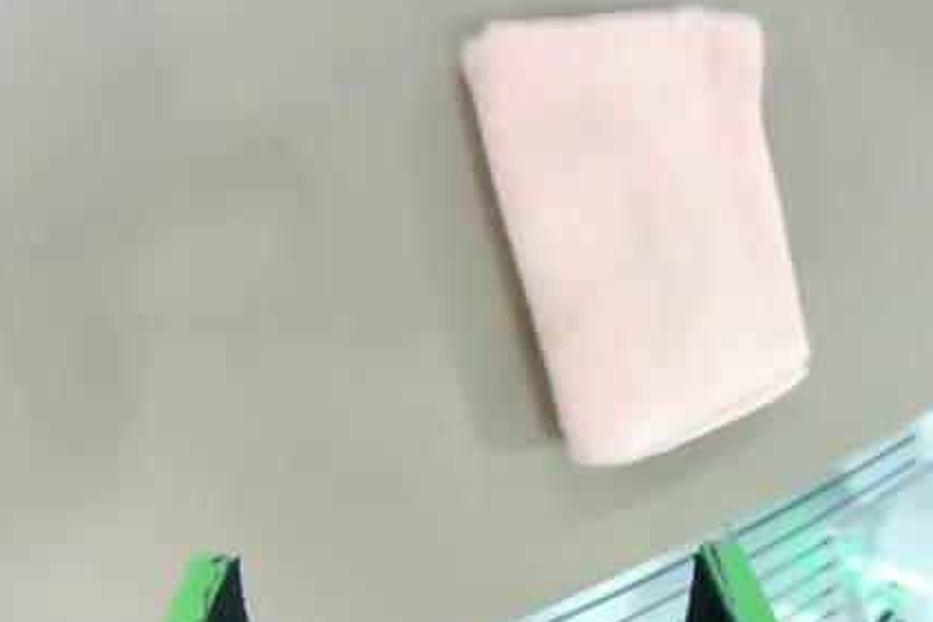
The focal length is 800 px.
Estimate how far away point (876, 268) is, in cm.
61.9
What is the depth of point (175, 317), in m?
0.393
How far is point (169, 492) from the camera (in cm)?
39.0
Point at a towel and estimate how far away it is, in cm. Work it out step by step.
Location: (617, 120)
Edge pixels: (607, 17), (672, 446)
Apparent size = √((672 - 607)² + (446 - 17)²) = 434 px
True size ≈ 25.4 cm
Depth = focal length × true size / apparent size = 800 × 25.4 / 434 = 46.8 cm
